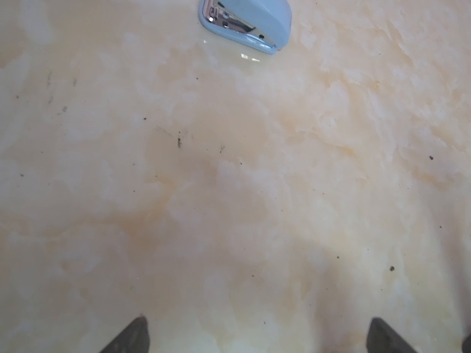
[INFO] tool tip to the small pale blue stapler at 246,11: 166 millimeters.
